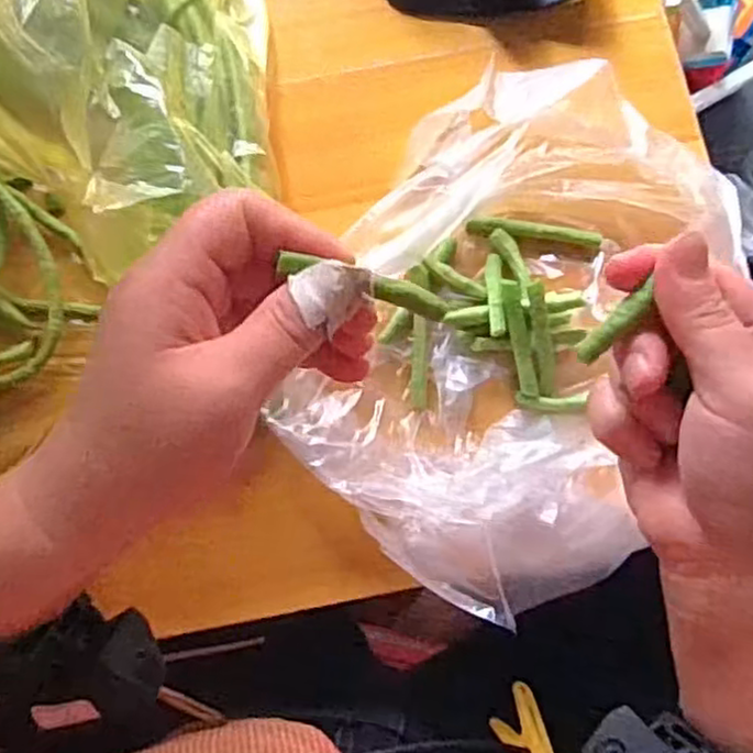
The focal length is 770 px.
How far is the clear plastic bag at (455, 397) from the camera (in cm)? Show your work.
Endpoints: (609, 64), (387, 552)
Real size ≈ 27.8 cm
Size in pixels = √((609 − 387)² + (552 − 64)²) = 536 px
Distance = focal length × real size ÷ size in pixels = 770 × 27.8 ÷ 536 = 39.9 cm
